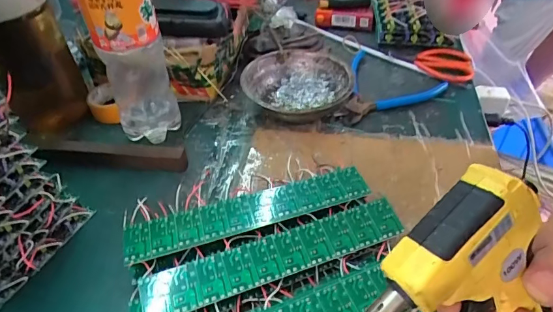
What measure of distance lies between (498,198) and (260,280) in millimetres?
176

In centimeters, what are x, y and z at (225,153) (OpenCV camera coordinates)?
(-5.5, -0.3, 45.3)

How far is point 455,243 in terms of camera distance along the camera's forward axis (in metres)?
0.197

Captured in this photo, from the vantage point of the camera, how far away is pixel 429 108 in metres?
0.496

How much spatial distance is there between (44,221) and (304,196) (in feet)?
0.716

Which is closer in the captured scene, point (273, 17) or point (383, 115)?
point (383, 115)

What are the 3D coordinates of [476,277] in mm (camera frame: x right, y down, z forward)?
(102, 62, 211)

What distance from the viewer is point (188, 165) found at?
44.0cm

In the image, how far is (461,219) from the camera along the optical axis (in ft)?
0.659

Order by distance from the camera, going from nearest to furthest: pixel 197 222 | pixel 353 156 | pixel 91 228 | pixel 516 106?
pixel 197 222 < pixel 91 228 < pixel 353 156 < pixel 516 106

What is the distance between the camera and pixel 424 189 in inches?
15.88

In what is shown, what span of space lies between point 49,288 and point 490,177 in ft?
1.108

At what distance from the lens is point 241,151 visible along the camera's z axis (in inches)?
18.02

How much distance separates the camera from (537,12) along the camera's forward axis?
1.042 meters

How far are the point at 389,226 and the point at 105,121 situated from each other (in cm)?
34.7

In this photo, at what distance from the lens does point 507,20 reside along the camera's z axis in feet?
3.594

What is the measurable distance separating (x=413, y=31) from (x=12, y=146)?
1.647 ft

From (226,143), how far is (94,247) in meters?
0.165

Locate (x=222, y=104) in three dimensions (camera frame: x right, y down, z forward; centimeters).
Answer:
(-6.6, -6.3, 51.4)

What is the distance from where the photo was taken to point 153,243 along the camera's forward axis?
334 mm

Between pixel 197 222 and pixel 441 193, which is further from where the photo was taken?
pixel 441 193

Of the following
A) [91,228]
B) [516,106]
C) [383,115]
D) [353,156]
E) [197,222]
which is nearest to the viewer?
[197,222]

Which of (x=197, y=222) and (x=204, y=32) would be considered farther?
(x=204, y=32)
